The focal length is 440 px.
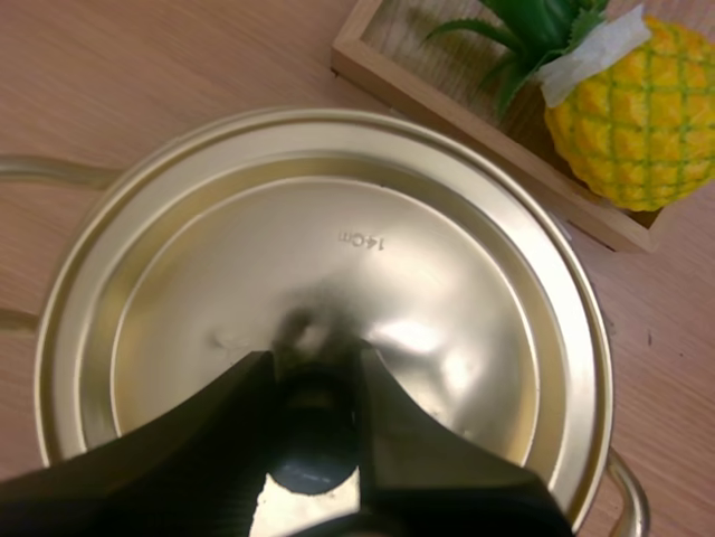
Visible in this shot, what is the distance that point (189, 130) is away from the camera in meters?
0.190

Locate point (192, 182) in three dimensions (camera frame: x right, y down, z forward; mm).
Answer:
(-51, -25, 129)

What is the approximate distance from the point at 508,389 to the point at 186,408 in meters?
0.098

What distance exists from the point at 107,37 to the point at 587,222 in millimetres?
224

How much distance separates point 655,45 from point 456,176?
0.082 metres

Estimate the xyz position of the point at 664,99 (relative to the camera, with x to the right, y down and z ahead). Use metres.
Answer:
(0.097, -0.055, 0.139)

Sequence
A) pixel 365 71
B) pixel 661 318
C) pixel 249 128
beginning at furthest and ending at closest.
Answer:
pixel 661 318
pixel 365 71
pixel 249 128

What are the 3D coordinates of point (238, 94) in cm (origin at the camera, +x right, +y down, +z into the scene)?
(-5.6, -7.6, 19.0)

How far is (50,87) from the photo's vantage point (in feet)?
0.603

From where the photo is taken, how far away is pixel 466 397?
0.459 feet

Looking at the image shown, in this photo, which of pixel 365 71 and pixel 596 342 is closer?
pixel 596 342

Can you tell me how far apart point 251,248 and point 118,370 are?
57 millimetres

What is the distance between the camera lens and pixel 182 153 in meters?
0.127

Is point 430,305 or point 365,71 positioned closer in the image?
point 430,305

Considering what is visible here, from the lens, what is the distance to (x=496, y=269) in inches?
5.37

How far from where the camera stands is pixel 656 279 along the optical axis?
0.213 m

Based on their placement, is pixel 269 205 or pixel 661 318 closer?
pixel 269 205

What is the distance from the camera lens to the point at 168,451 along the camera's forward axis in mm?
70

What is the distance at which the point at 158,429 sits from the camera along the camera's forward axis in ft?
0.260

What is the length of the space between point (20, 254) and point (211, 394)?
0.153 m

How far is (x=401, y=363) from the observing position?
13.9cm

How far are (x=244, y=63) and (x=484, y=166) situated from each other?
0.122 meters

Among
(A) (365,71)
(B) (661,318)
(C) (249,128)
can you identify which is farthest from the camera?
(B) (661,318)
